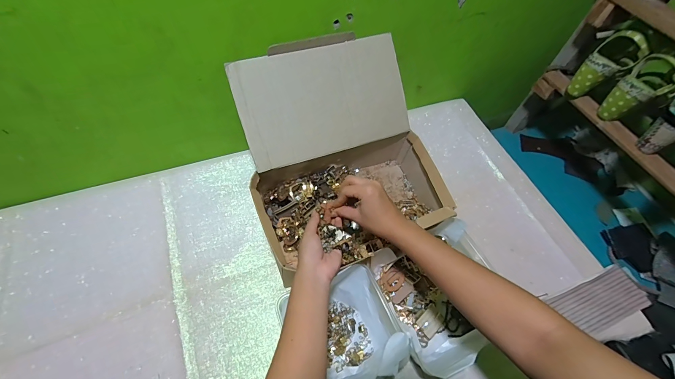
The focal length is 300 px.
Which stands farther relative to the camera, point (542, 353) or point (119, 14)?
point (119, 14)

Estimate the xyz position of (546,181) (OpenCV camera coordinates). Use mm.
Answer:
(634, -25, 907)

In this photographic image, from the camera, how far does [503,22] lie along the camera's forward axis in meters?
0.667

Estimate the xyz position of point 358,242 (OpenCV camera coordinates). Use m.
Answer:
(0.038, 0.095, 0.538)

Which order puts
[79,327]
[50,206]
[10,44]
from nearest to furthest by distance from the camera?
[10,44] < [79,327] < [50,206]

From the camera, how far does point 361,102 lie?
0.588 meters

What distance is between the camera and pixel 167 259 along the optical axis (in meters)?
0.550

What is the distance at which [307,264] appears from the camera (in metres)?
0.410

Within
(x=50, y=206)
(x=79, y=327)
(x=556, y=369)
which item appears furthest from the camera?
(x=50, y=206)

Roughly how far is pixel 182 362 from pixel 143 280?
0.161 meters

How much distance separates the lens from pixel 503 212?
2.104 ft

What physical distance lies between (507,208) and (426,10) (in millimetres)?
438

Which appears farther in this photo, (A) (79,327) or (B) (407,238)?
(A) (79,327)

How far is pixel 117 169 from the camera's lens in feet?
2.061

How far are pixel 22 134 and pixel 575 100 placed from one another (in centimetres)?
110.8

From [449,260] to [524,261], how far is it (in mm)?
318

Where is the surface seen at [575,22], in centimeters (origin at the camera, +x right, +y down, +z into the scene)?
(58.8, -41.4, 73.9)

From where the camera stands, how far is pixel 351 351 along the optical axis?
48.5 cm

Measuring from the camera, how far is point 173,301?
51.1cm

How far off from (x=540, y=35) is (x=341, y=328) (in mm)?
846

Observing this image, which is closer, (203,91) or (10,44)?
(10,44)

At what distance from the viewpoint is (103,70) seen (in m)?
0.456

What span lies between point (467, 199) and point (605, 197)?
0.543 m
